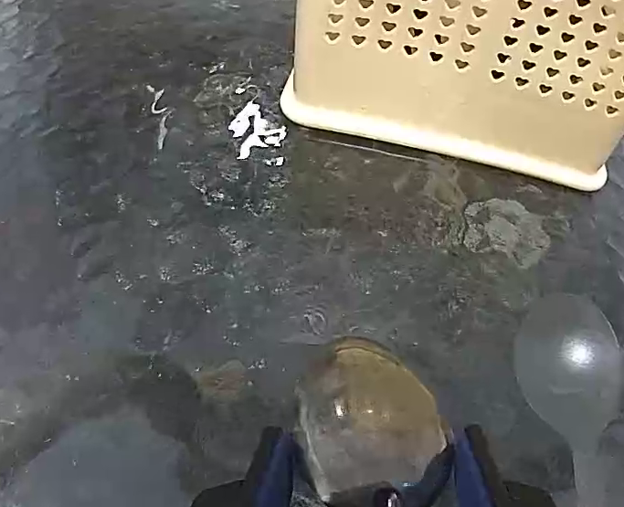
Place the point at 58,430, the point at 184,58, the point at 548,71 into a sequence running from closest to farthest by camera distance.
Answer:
the point at 58,430
the point at 548,71
the point at 184,58

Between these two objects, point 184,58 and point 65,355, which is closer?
point 65,355

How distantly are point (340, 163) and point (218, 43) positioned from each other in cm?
9.8

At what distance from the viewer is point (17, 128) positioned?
0.655ft

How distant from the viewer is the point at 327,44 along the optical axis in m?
0.183

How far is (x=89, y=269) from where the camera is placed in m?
0.160

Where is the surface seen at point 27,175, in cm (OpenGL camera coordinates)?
(-10.3, 2.9, -18.3)

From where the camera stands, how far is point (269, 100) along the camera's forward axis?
0.220m

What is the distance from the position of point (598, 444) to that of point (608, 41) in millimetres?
127

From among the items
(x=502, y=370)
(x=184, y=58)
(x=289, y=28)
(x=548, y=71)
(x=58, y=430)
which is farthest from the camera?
(x=289, y=28)

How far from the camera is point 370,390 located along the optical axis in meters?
0.118

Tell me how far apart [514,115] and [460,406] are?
107 millimetres

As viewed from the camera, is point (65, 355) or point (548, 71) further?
point (548, 71)

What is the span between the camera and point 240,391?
14.1cm

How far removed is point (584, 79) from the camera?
16.9 cm

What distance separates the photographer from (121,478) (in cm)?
12.3

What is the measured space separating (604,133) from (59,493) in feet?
0.688

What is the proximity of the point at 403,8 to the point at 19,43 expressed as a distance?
0.194 metres

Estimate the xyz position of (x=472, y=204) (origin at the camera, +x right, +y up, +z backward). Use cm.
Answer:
(5.7, 1.8, -19.4)

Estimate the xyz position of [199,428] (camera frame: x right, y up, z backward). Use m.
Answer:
(-0.029, -0.043, -0.133)

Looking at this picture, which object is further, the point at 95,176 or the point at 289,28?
the point at 289,28

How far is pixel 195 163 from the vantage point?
193 millimetres

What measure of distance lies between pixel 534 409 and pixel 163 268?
0.378ft
